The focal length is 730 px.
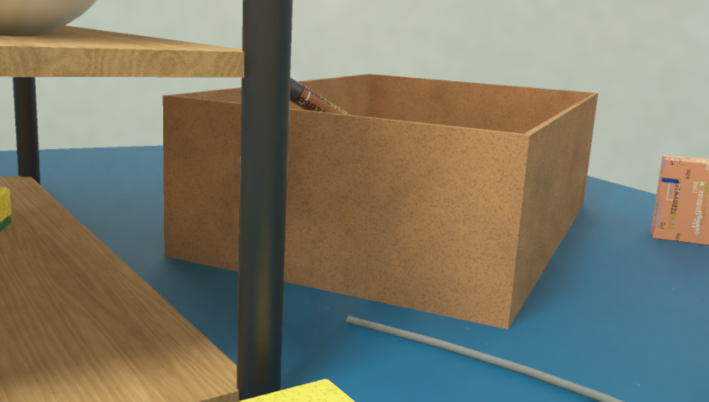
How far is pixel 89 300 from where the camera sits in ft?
1.41

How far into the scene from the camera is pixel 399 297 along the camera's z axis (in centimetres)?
47.2

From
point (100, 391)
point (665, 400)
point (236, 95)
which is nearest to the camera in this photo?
point (100, 391)

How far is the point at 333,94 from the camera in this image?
76.5 cm

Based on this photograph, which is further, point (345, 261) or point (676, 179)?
point (676, 179)

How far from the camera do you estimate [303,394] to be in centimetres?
29.9

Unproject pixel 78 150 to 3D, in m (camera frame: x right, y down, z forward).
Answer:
(-0.354, -0.065, 0.931)

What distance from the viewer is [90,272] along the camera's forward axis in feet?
1.55

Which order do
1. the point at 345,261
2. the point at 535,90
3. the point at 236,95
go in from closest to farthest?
the point at 345,261
the point at 236,95
the point at 535,90

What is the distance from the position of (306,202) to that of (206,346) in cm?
13.9

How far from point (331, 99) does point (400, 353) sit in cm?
40.9

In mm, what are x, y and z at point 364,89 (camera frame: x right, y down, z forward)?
(12, -130, 842)

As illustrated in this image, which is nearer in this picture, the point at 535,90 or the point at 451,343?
the point at 451,343

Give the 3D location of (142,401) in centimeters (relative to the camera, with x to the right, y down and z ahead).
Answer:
(-9.4, 8.9, 32.1)

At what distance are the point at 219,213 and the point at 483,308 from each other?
19.7 cm

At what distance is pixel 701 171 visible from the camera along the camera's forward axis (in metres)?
0.64

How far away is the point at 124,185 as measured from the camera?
2.485 ft

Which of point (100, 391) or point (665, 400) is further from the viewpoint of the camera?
point (665, 400)

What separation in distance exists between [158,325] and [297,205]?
0.13 metres

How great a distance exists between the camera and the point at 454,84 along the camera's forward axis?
813 mm

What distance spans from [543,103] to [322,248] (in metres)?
0.39

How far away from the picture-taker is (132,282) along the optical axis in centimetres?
46.0

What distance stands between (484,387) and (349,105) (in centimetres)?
48.7
